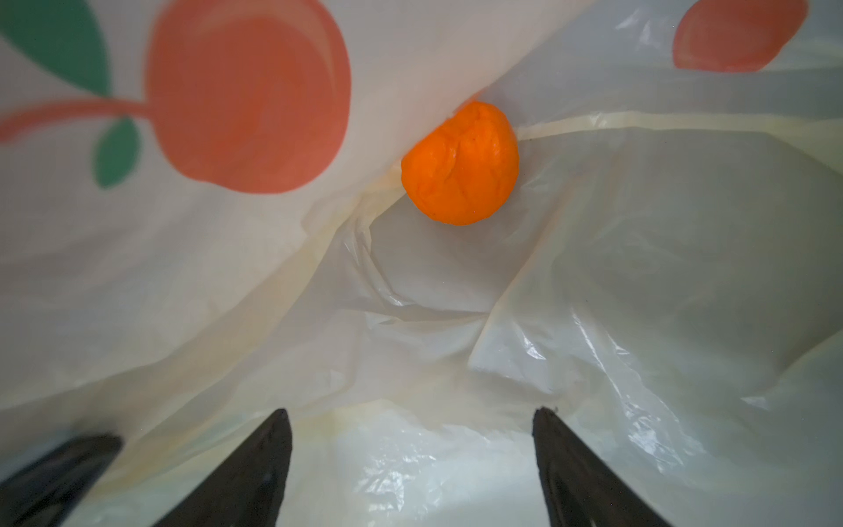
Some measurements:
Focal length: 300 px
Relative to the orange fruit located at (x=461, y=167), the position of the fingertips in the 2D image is lower.
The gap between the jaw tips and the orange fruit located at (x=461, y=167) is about 0.125 metres.
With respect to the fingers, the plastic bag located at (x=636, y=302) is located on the right.
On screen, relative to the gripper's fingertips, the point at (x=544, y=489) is lower.
